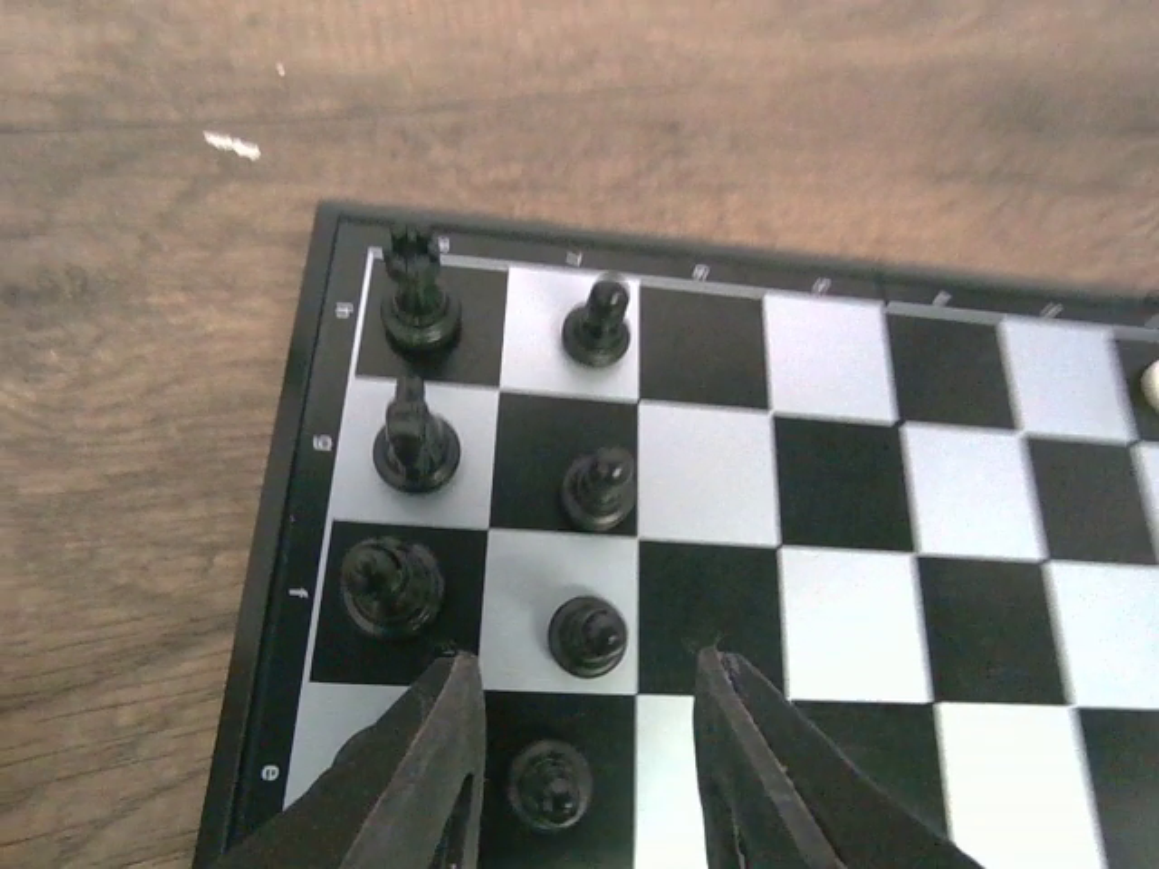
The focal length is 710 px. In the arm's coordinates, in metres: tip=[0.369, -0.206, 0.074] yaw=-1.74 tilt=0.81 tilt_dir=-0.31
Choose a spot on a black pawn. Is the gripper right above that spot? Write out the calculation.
Black pawn: pixel (598, 335)
Spot straight below the gripper: (555, 703)
Gap right in the picture: about 0.008 m
Gap up in the picture: about 0.077 m
Picture right, in the arm's axes = (cos(yaw), sin(yaw)) = (cos(-1.74), sin(-1.74)) = (-0.168, -0.986)
Picture up, in the arm's axes = (-sin(yaw), cos(yaw)) = (0.986, -0.168)
Move = gap right * picture right + gap up * picture up = 0.008 * (-0.168, -0.986) + 0.077 * (0.986, -0.168) = (0.075, -0.021) m
New position = tip + move = (0.369, -0.206) + (0.075, -0.021) = (0.444, -0.227) m
Distance to move = sqrt(0.075^2 + (-0.021)^2) = 0.078 m
Lined up (within 0.02 m)? 0.078 >= 0.02, so no
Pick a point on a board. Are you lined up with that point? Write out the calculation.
Board: pixel (899, 462)
Spot straight below the gripper: (555, 703)
Gap right in the picture: about 0.080 m
Gap up in the picture: about 0.052 m
Picture right, in the arm's axes = (cos(yaw), sin(yaw)) = (cos(-1.74), sin(-1.74)) = (-0.168, -0.986)
Picture up, in the arm's axes = (-sin(yaw), cos(yaw)) = (0.986, -0.168)
Move = gap right * picture right + gap up * picture up = 0.080 * (-0.168, -0.986) + 0.052 * (0.986, -0.168) = (0.038, -0.088) m
New position = tip + move = (0.369, -0.206) + (0.038, -0.088) = (0.407, -0.294) m
Distance to move = sqrt(0.038^2 + (-0.088)^2) = 0.096 m
Lined up (within 0.02 m)? 0.096 >= 0.02, so no
